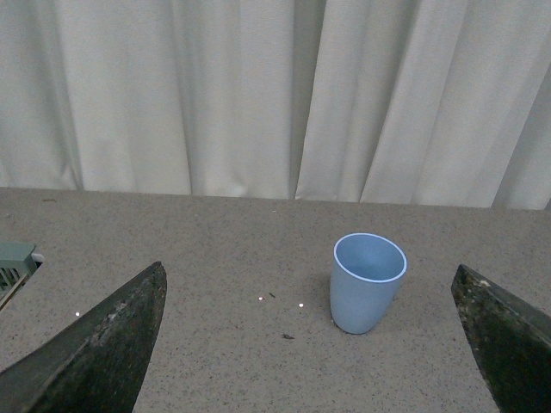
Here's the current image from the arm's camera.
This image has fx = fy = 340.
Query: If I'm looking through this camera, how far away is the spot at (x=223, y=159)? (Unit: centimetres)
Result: 62 centimetres.
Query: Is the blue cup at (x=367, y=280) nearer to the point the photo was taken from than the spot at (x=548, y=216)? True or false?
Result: True.
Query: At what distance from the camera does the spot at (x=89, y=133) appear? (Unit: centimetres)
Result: 58 centimetres.
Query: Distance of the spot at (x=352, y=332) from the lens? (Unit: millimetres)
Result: 406 millimetres.
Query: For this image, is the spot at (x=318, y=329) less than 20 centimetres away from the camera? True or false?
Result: False.
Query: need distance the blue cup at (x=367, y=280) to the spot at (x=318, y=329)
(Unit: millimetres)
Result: 112 millimetres.
